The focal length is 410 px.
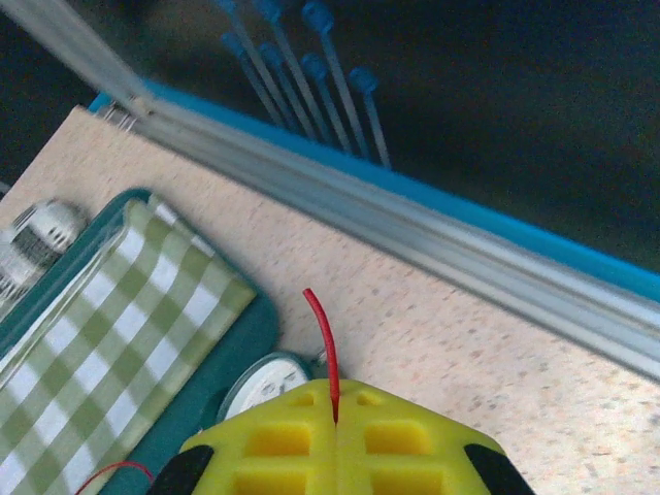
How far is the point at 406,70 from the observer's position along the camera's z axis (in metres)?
0.206

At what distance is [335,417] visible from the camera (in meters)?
0.073

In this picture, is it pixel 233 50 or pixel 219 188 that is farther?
pixel 219 188

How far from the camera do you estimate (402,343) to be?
10.28 inches

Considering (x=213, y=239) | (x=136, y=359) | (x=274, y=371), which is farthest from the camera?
(x=213, y=239)

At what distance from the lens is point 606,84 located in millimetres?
152

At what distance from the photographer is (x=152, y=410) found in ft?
0.923

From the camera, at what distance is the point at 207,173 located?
36.4 centimetres

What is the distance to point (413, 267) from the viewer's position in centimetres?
27.9

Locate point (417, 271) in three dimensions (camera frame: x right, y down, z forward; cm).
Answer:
(5.9, 1.4, 27.7)

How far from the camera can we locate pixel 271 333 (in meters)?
0.282

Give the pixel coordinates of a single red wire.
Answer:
(327, 335)

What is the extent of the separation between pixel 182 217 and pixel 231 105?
120 millimetres

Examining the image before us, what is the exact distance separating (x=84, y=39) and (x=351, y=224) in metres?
0.346

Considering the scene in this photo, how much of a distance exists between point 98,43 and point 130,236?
0.229 m

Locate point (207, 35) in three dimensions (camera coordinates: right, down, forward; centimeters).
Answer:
(-9.0, -15.7, 29.1)

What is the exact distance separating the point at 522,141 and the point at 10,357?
0.423 meters

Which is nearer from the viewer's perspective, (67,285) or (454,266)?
(454,266)
